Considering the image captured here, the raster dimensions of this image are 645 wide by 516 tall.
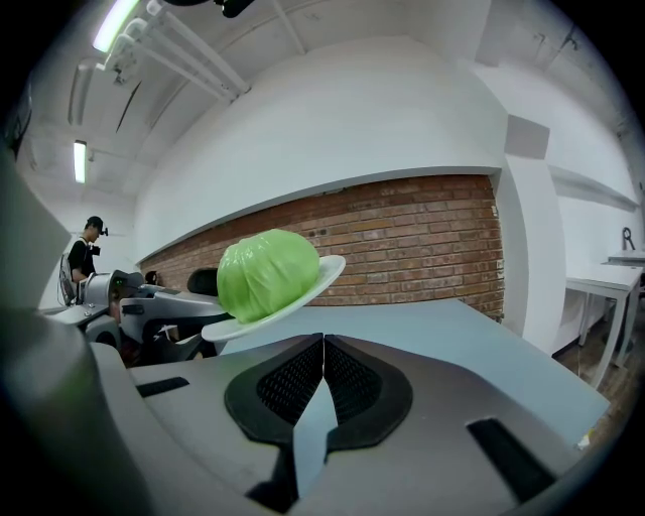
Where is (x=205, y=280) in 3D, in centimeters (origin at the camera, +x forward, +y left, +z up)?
(66.8, 61.8, -11.6)

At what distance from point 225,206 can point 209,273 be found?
0.529m

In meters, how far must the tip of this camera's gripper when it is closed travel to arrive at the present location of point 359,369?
0.046

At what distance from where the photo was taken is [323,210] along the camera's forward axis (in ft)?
2.812

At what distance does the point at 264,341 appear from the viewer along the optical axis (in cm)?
50.6

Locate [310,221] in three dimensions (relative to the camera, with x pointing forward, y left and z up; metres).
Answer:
(0.881, 0.079, 0.219)

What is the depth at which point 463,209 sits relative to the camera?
0.618 metres

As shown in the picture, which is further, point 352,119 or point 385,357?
point 352,119

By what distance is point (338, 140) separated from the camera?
686 millimetres

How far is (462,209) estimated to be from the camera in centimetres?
62.1

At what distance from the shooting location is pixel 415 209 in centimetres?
70.3

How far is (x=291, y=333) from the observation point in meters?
0.567

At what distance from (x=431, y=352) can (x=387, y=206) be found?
68.2 cm

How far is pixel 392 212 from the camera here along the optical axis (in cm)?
74.2

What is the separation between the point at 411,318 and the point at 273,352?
630 mm

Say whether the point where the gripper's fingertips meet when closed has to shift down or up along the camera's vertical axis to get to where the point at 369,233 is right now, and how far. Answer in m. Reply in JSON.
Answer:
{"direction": "up", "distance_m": 0.186}

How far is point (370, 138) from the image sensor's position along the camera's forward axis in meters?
0.636

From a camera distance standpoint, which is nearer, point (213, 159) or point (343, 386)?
point (343, 386)

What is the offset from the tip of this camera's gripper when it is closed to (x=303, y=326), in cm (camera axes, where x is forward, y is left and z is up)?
(52.2, 8.2, -24.3)

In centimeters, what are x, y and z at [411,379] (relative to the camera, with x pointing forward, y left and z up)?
(5.0, -3.8, -5.3)

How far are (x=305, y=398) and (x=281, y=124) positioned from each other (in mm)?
1231

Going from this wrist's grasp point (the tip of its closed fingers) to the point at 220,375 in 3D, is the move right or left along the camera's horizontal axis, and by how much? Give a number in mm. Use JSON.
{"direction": "left", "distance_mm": 39}

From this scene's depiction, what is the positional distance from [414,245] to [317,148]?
72.7 cm

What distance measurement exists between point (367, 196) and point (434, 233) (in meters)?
0.407

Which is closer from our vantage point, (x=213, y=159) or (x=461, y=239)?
(x=461, y=239)

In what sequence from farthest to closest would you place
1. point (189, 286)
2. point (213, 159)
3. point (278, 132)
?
point (213, 159), point (278, 132), point (189, 286)

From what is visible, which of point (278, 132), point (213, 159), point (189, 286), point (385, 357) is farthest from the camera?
point (213, 159)
